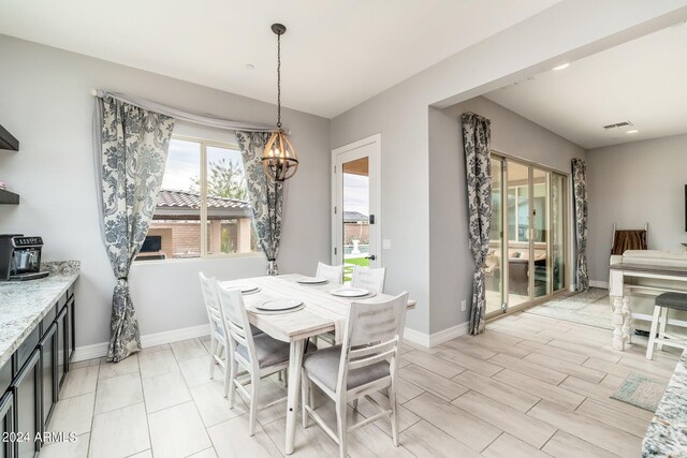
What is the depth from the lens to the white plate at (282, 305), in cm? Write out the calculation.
Edges: (256, 306), (303, 305)
Real size across the view ~ 31.4 cm
Apparent size = sqrt((303 - 256)**2 + (306 - 305)**2) = 47 px
Focal length ~ 310 px
Distance from the camera = focal length * real size / apparent size = 310 * 31.4 / 47 = 207.1 cm
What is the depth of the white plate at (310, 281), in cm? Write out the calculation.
Edges: (296, 281), (329, 281)
Real size across the view ~ 30.1 cm
Apparent size = 329 - 296 = 33 px
Distance from the camera = focal length * real size / apparent size = 310 * 30.1 / 33 = 282.8 cm
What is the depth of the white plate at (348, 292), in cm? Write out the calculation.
Edges: (331, 292), (369, 292)
Real size across the view ~ 30.0 cm
Apparent size = 369 - 331 = 38 px
Distance from the camera = focal length * real size / apparent size = 310 * 30.0 / 38 = 244.7 cm
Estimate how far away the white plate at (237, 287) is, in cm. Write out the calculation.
Edges: (219, 285), (260, 290)
Real size across the view ~ 34.7 cm
Apparent size = sqrt((260 - 219)**2 + (290 - 285)**2) = 41 px
Distance from the camera = focal length * real size / apparent size = 310 * 34.7 / 41 = 262.4 cm
